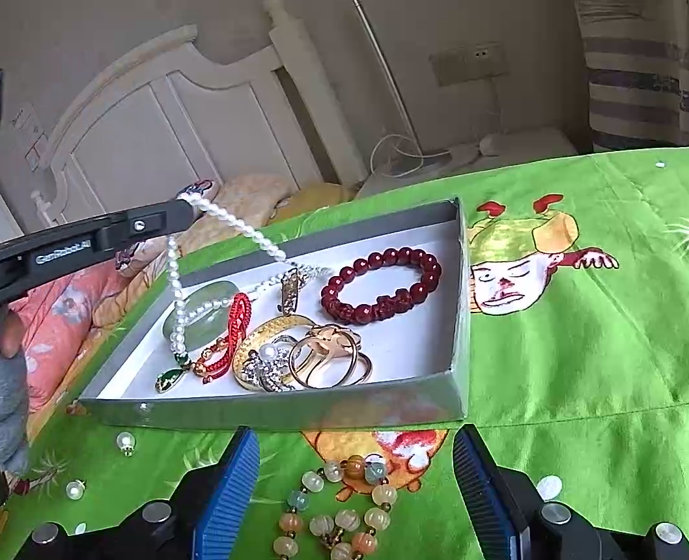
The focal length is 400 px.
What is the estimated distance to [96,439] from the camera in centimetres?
26.9

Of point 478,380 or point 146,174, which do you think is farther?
point 146,174

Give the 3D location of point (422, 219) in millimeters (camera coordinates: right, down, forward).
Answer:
(57, -46, 294)

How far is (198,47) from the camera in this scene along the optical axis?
100.4 centimetres

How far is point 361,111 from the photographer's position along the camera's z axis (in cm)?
101.7

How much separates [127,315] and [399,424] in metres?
0.439

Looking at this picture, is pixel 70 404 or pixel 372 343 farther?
pixel 70 404

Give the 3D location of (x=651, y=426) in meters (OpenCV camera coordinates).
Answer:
(0.120, 0.052, 0.115)

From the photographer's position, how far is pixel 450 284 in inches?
9.52

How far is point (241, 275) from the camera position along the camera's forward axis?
36.6cm

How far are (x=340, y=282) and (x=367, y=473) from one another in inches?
6.23

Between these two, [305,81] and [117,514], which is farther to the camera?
[305,81]

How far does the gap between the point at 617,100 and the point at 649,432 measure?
2.194 ft

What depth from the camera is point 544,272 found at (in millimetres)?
220

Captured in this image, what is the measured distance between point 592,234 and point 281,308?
0.229 meters

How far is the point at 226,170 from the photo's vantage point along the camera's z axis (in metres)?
1.195

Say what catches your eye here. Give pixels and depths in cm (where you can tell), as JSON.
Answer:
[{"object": "red cord bracelet", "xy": [226, 338]}, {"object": "multicoloured bead bracelet", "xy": [331, 546]}, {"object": "grey tray", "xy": [289, 409], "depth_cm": 18.3}, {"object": "pearl necklace", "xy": [231, 221]}, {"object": "green sheet", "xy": [646, 361], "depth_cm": 13.9}, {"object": "green pendant", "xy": [169, 378], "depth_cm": 28.5}]

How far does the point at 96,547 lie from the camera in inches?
2.34
